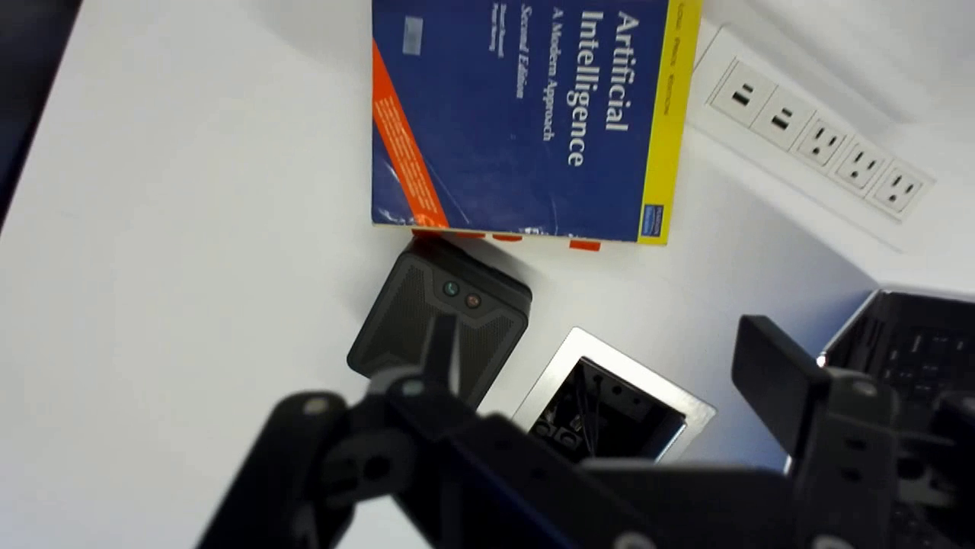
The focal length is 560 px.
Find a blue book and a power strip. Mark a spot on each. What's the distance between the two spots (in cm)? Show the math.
Blue book: pixel (529, 90), depth ≈ 43.7 cm
Power strip: pixel (752, 109), depth ≈ 47.1 cm
Difference across the image ≈ 19.0 cm
Depth difference = 47.1 - 43.7 = 3.4 cm
Total distance = √(difference across the image² + depth difference²) = √(19.0² + 3.4²) = 19.3 cm
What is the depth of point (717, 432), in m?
0.562
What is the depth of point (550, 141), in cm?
44.5
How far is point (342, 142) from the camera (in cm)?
48.8
